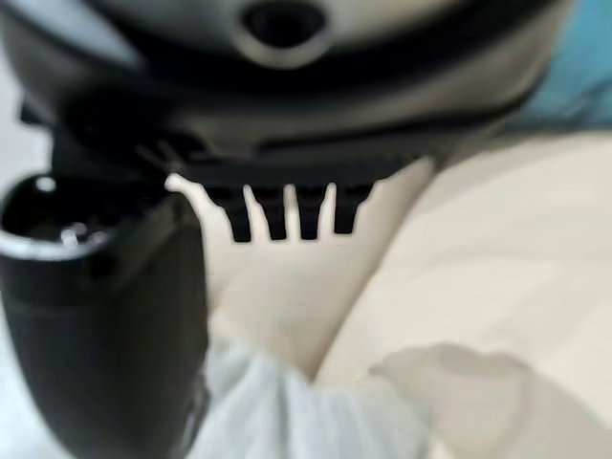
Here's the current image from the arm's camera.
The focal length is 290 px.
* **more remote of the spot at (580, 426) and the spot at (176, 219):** the spot at (580, 426)
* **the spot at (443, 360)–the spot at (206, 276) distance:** 257 millimeters
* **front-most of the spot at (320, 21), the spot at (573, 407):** the spot at (320, 21)
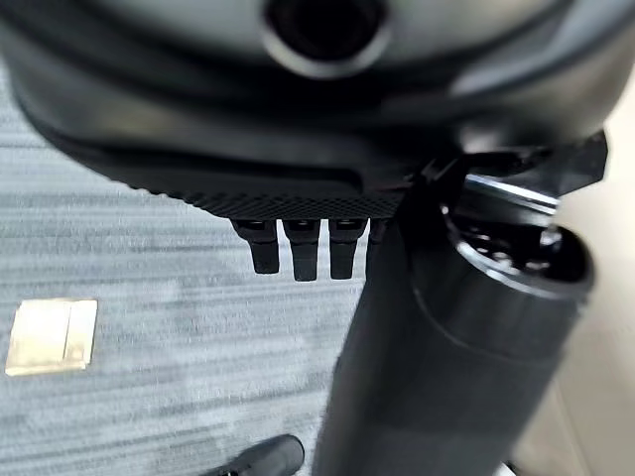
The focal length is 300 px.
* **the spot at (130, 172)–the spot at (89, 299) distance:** 614 millimeters
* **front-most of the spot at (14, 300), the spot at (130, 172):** the spot at (130, 172)
